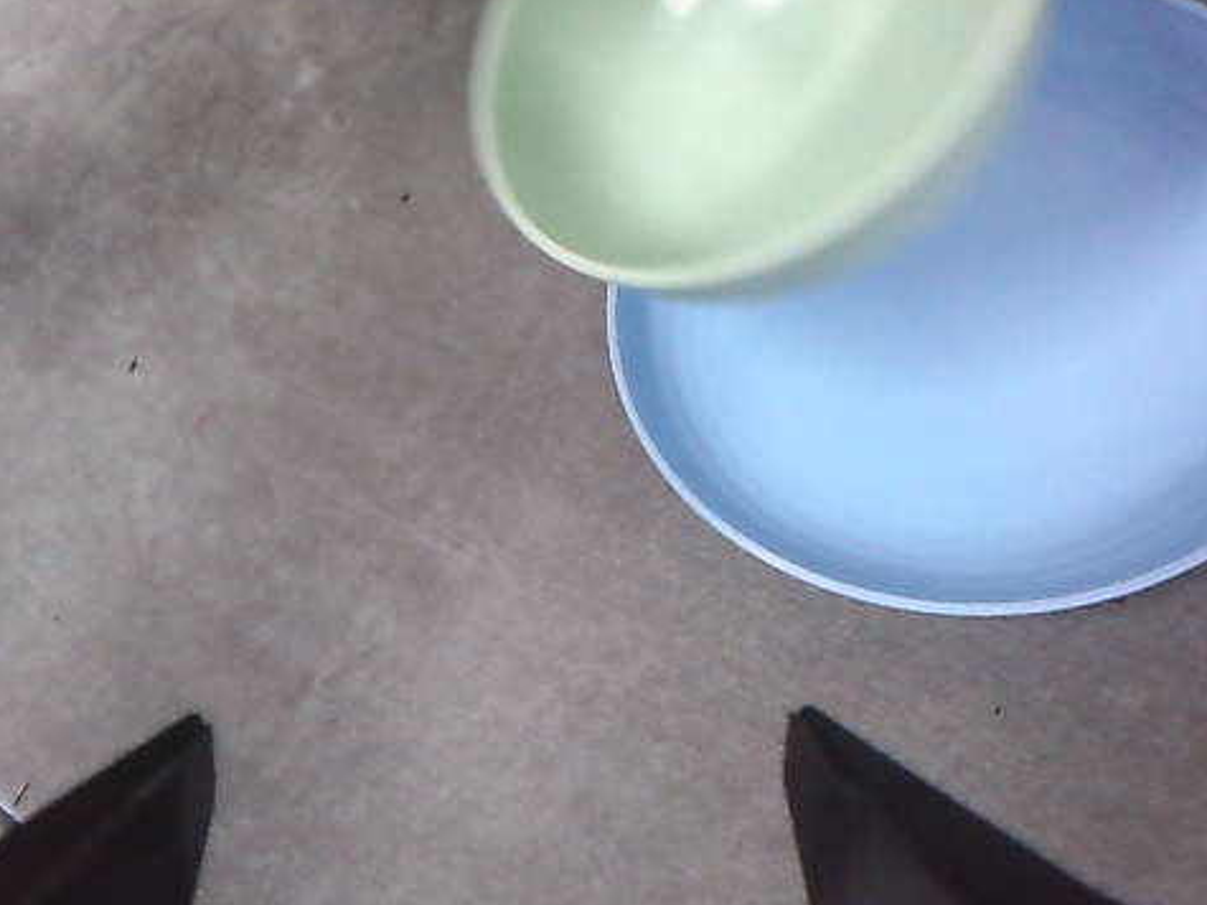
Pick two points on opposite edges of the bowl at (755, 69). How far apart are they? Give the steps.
Actual size ≈ 13.2 cm
Edges: (471, 80), (1015, 80)
Size in pixels = 1015 - 471 = 544 px
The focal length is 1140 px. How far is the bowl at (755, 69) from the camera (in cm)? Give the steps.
Distance = focal length · actual size / size in pixels = 1140 · 13.2 / 544 = 27.7 cm
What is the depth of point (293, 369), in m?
0.410
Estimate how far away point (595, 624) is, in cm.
34.1
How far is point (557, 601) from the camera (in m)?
0.348
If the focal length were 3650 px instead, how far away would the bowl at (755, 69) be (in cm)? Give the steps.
Distance = focal length · actual size / size in pixels = 3650 · 13.2 / 544 = 88.6 cm
